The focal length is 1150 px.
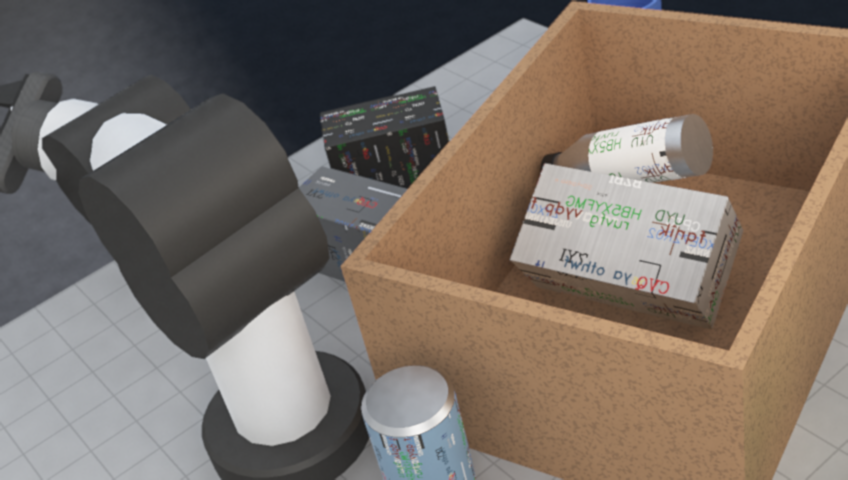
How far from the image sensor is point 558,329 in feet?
2.481

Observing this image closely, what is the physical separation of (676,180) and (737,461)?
1.384ft

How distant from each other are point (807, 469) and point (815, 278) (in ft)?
0.458

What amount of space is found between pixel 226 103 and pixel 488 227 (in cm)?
29.2

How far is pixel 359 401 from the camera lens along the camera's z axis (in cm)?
92.0

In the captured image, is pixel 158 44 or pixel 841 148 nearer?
pixel 841 148

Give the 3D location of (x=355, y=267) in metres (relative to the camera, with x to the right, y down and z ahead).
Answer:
(-0.050, 0.020, 0.836)

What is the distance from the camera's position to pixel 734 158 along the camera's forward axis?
3.561 feet

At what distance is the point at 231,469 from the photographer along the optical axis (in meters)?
0.892

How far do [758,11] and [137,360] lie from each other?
7.364 ft

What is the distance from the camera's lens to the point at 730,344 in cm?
93.5

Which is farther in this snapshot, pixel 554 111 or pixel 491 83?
pixel 491 83

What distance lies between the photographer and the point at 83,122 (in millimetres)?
1030

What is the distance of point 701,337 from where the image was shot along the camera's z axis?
0.947 meters

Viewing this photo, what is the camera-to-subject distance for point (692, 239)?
913mm

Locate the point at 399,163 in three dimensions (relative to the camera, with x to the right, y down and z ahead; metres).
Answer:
(-0.025, -0.077, 1.153)
